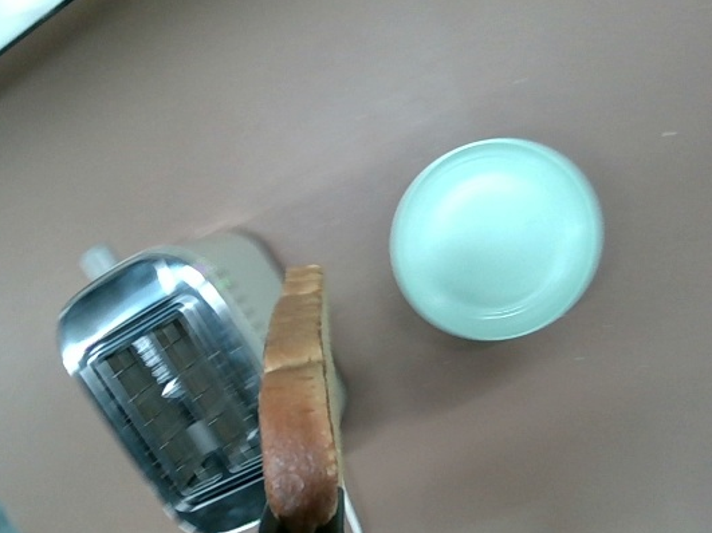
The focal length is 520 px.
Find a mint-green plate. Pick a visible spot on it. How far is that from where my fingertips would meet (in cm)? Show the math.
Where the fingertips would meet: pixel (305, 515), depth ≈ 16.4 cm
Mint-green plate: pixel (496, 233), depth ≈ 52.4 cm
Ahead = object depth - fingertip depth = 52.4 - 16.4 = 36.0 cm
Right of the fingertips ≈ 17.0 cm
Down from the fingertips ≈ -14.9 cm
Total distance = sqrt(ahead^2 + right^2 + down^2) = sqrt(36.0^2 + 17.0^2 + (-14.9)^2) = 42.5 cm
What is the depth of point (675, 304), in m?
0.524
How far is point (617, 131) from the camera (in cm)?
49.2
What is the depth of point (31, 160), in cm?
58.1
